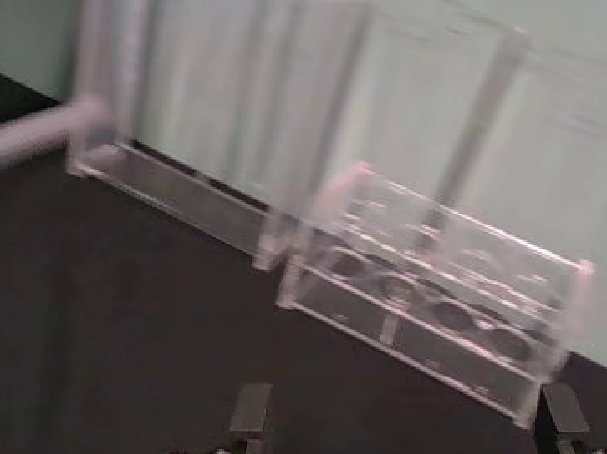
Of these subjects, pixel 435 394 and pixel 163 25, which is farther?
pixel 163 25

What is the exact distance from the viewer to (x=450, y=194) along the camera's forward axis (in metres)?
0.421

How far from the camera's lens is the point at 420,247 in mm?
432

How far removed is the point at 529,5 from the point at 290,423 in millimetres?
258

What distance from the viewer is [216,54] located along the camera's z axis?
46.3 centimetres

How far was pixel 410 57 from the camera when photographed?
40.0 centimetres

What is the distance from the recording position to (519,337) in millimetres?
403

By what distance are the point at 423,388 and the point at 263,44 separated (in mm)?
246

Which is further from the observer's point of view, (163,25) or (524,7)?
(163,25)

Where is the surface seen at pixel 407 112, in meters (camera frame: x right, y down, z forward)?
(0.067, -0.074, 0.415)

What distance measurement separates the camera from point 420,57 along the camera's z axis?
39.7 centimetres

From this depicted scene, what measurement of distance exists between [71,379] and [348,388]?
0.134 meters

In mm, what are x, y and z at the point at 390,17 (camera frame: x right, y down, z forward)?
(54, -129, 396)

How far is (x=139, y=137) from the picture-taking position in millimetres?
519

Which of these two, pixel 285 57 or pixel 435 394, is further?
pixel 285 57

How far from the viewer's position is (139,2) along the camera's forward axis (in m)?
0.419

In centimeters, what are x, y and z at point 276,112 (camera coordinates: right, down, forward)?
(-1.8, -8.0, 45.9)

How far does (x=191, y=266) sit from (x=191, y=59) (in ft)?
0.523

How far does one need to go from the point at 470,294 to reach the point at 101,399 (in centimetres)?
23.1

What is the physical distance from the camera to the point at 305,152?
459 millimetres

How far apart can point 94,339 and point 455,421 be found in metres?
0.188
